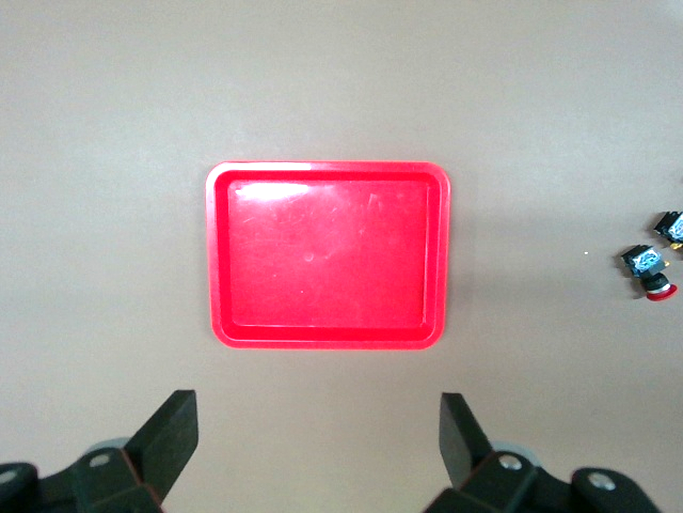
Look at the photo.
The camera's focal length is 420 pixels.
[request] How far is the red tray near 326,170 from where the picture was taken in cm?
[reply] The red tray near 326,170 lies at roughly 56.2cm from the camera.
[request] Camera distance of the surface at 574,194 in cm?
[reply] Judging by eye, the surface at 574,194 is 59.5cm from the camera.
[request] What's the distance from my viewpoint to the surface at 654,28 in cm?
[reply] Along the camera's viewing axis, the surface at 654,28 is 55.9cm out.
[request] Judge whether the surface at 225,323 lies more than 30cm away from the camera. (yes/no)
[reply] Yes
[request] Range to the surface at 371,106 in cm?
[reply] The surface at 371,106 sits 57.5cm from the camera.
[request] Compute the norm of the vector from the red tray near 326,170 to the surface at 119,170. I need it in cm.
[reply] In the real scene, the red tray near 326,170 and the surface at 119,170 are separated by 29.7cm, point to point.
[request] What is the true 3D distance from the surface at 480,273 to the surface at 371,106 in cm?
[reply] distance from the surface at 480,273 to the surface at 371,106 is roughly 28.9cm
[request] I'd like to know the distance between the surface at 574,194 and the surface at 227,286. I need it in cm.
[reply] From the surface at 574,194 to the surface at 227,286 it is 52.2cm.
